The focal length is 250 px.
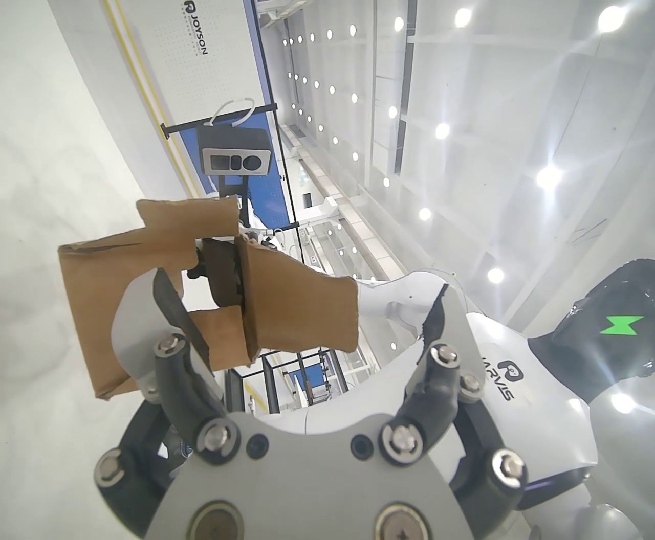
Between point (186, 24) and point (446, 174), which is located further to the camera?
point (446, 174)

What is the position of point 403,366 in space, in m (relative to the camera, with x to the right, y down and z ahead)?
(0.165, 0.166, 0.440)

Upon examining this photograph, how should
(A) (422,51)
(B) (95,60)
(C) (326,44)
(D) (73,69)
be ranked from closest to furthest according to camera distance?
(D) (73,69) < (B) (95,60) < (A) (422,51) < (C) (326,44)

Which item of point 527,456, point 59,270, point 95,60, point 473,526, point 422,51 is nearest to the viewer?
point 473,526

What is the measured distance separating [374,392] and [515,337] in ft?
0.834

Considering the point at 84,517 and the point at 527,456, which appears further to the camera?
the point at 527,456

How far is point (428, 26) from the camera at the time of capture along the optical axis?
3649 millimetres

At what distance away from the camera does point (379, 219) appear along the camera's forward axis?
20.646 ft

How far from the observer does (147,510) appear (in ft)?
0.174

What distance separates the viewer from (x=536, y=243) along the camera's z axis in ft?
11.395

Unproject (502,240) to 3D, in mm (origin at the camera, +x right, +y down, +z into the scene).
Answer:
(3123, -565, 3903)

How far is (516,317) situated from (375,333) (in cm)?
271.1

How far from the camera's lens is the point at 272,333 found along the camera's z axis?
0.433 feet

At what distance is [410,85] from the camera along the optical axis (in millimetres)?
4354

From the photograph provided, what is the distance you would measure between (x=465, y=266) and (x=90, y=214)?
5.433m

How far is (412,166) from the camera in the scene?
4990mm

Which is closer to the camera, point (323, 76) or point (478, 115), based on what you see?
point (478, 115)

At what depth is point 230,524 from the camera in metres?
0.044

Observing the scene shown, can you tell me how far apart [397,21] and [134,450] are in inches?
244.41

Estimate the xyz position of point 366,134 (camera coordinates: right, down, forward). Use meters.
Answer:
(1.257, -3.313, 5.674)

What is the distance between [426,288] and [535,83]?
421.1 centimetres

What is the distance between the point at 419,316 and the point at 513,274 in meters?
4.556

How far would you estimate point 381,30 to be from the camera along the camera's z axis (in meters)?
4.359
